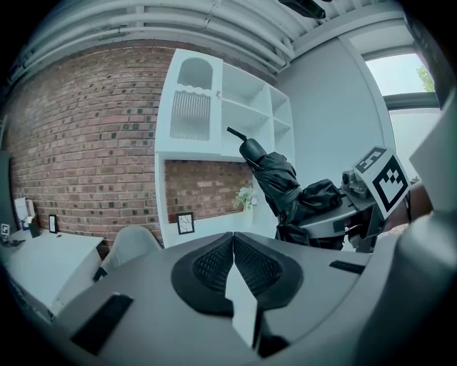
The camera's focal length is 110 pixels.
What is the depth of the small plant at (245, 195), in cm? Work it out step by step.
Real span ~ 15.0 cm
Edge pixels: (244, 209), (247, 187)
Apparent span = sqrt((247 - 244)**2 + (209 - 187)**2) = 22 px
Depth = focal length * real span / apparent span = 110 * 15.0 / 22 = 75.0 cm
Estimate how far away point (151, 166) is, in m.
0.62
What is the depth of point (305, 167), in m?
1.04
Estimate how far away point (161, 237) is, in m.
0.66
